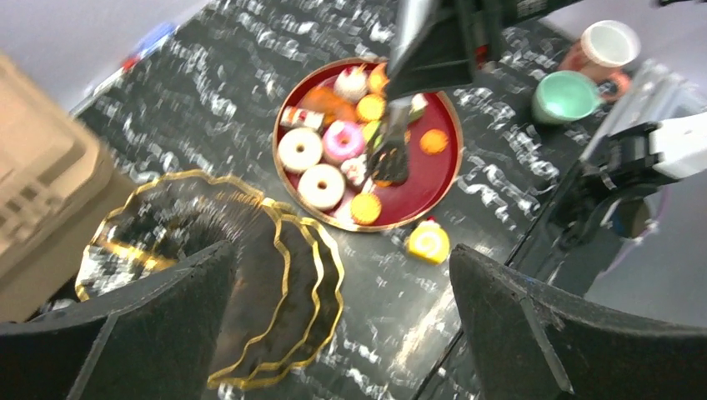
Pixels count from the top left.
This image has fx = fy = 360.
how far r the fingers from the pink donut about 446mm
From the wrist camera, does the tan case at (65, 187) show up left or right of the gripper? left
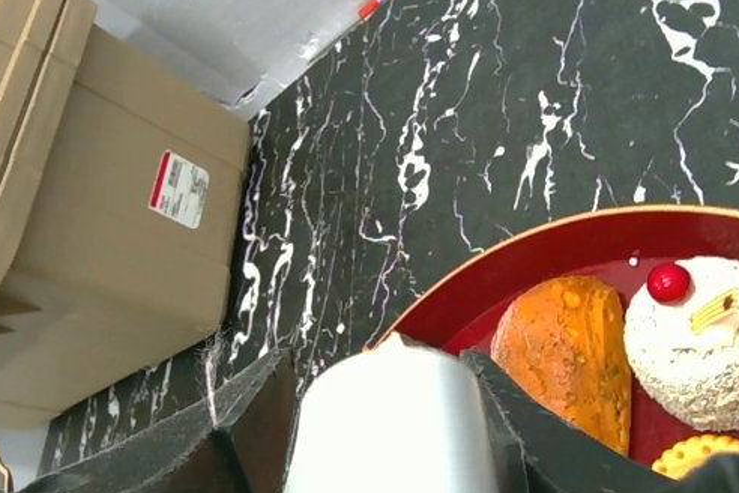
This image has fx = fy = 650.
how far r the fingers from the small cake at (720, 320) about 107mm
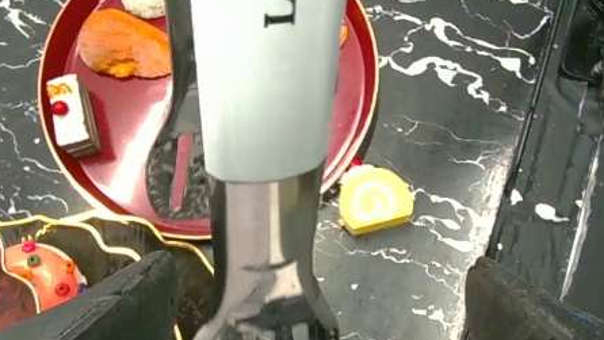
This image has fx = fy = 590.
how far r the fingers from the orange pastry at (125, 48) about 445mm
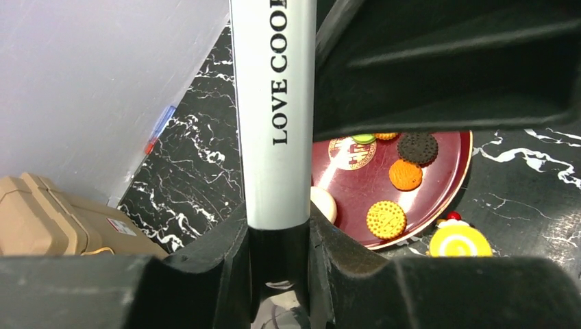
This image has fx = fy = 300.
how far r the fingers from the white donut at (323, 200) about 257mm
